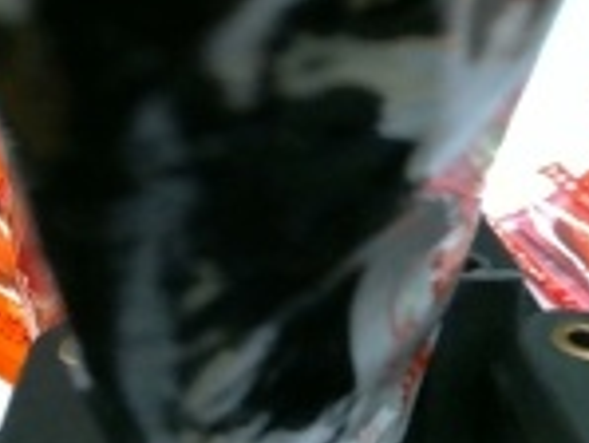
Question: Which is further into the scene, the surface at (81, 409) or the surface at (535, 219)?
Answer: The surface at (535, 219)

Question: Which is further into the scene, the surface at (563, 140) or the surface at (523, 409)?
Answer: The surface at (563, 140)

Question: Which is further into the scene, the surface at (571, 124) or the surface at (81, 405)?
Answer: The surface at (571, 124)

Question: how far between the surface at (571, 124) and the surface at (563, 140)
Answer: 0.011 m

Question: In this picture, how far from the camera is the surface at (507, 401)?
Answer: 0.078 m

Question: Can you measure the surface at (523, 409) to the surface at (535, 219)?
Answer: 0.226 m

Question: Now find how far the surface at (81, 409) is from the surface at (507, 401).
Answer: 0.037 m

